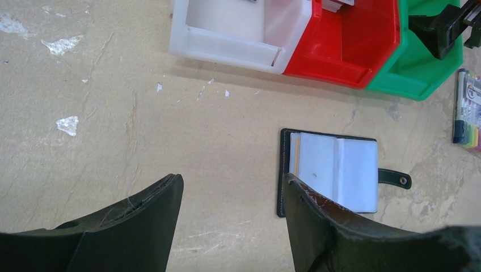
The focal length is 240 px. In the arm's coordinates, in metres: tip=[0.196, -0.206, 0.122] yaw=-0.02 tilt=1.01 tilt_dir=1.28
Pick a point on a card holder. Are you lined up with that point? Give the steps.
Card holder: pixel (346, 181)
Where the gripper would land if it went straight down: (193, 174)
Offset right in the image ≈ 0.193 m
Offset up in the image ≈ -0.010 m
Image right, in the arm's axes = (cos(yaw), sin(yaw)) = (cos(-0.02), sin(-0.02)) = (1.000, -0.020)
Image up, in the arm's axes = (-sin(yaw), cos(yaw)) = (0.020, 1.000)
Move = offset right × image right + offset up × image up = 0.193 × (1.000, -0.020) + (-0.010) × (0.020, 1.000) = (0.193, -0.014) m
Target = tip + move = (0.196, -0.206) + (0.193, -0.014) = (0.389, -0.220) m
Length of the move = √(0.193² + (-0.014)²) = 0.194 m
Lined up (within 0.02 m)? 0.194 ≥ 0.02, so no
